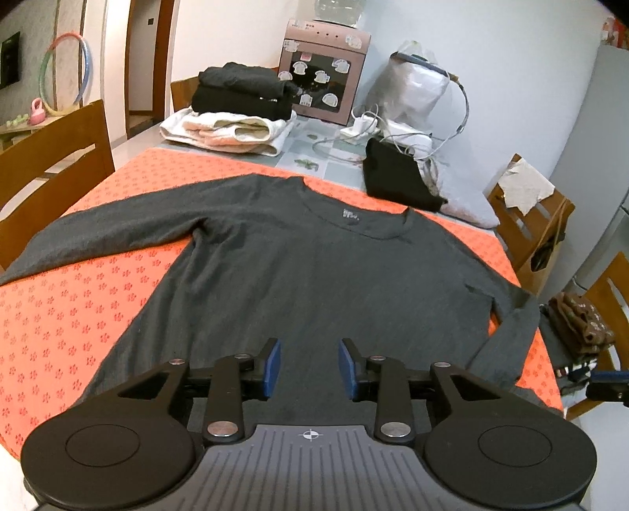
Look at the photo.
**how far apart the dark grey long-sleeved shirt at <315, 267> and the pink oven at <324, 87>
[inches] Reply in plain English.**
In the real scene, the dark grey long-sleeved shirt at <315, 267> and the pink oven at <324, 87> are separated by 30.6 in, point to point.

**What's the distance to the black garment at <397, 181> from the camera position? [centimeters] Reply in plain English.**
The range from the camera to the black garment at <397, 181> is 56.2 cm.

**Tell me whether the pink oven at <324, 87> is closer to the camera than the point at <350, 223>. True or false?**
False

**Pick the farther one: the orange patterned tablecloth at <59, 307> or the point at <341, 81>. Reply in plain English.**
In this photo, of the orange patterned tablecloth at <59, 307> and the point at <341, 81>, the more distant one is the point at <341, 81>.

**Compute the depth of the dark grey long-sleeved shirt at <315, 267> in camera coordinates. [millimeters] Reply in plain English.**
From where the picture was taken, the dark grey long-sleeved shirt at <315, 267> is about 365 mm away.

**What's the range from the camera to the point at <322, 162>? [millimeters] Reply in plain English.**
In this image, the depth of the point at <322, 162> is roughly 637 mm.

